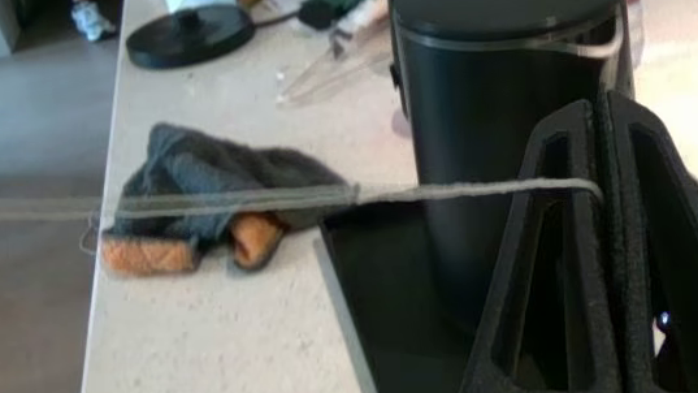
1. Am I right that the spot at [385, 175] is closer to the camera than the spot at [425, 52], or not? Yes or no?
No.
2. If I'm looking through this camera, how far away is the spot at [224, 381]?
~511 millimetres.
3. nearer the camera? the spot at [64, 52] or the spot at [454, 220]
The spot at [454, 220].
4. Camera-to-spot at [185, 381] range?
~520 millimetres.
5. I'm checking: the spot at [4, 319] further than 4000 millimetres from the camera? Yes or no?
No.
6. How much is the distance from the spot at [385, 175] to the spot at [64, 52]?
~3337 millimetres.
